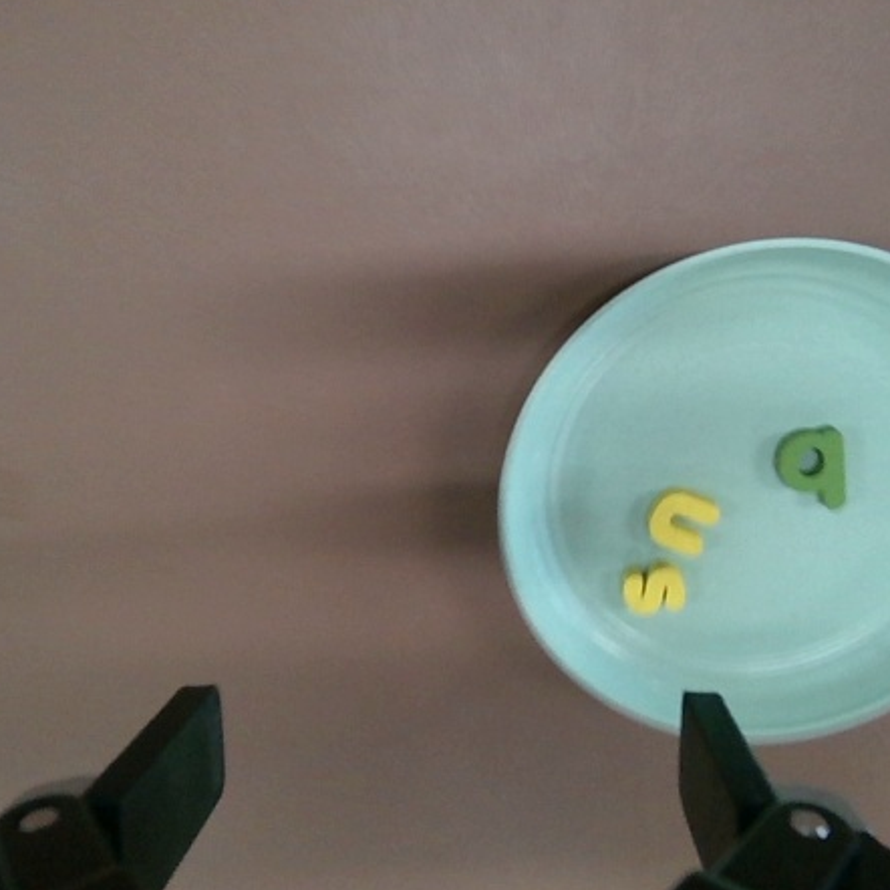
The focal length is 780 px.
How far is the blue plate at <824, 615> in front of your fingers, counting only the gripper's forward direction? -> It's 148 mm.
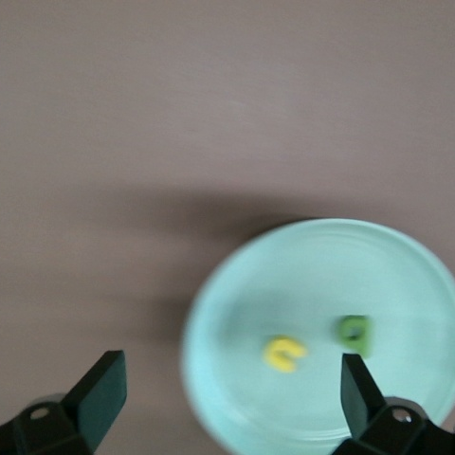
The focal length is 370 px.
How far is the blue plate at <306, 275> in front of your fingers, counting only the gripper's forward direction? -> It's 100 mm.
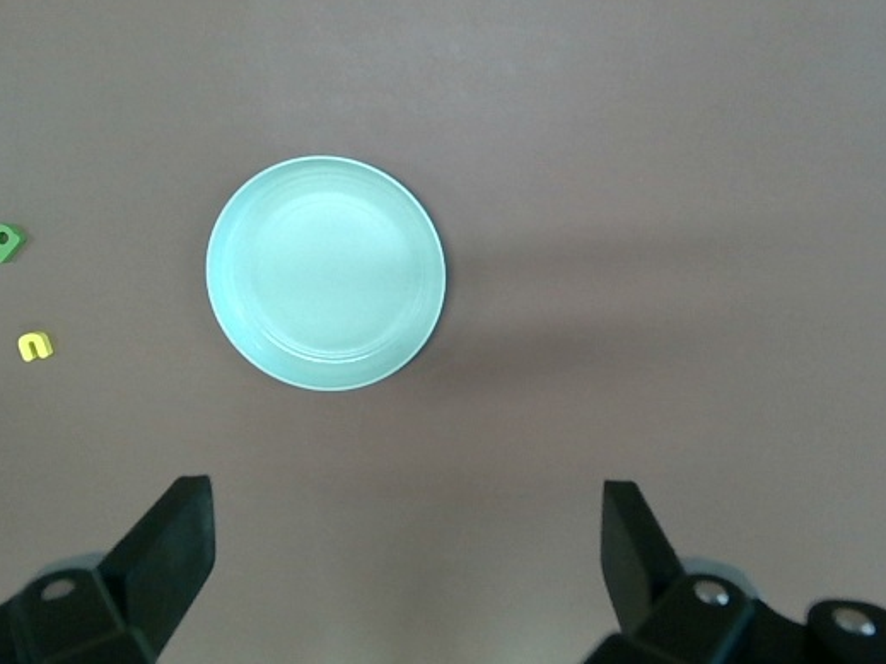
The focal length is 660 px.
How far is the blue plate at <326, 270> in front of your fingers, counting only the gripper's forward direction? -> It's 403 mm.
